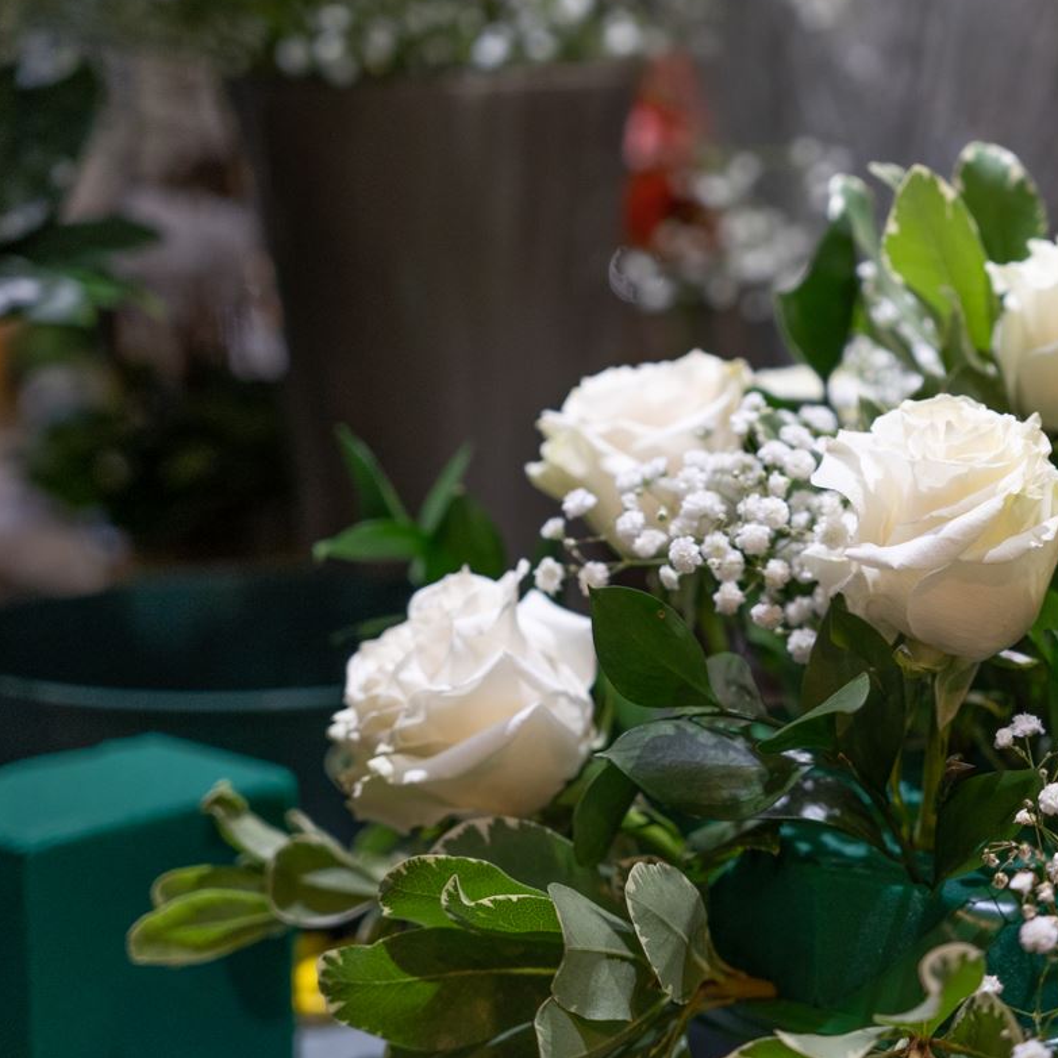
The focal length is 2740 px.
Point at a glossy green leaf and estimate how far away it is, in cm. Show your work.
Pixel: (701, 769)
Edge pixels: (608, 749), (788, 788)
Span in the image = √((788 − 608)² + (788 − 749)²) = 184 px
True span ≈ 4.3 cm
Distance = focal length × true span ÷ span in the image = 2740 × 4.3 ÷ 184 = 64.0 cm
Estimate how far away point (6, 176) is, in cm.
94.6
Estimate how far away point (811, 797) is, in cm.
65.4
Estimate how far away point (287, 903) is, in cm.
75.8
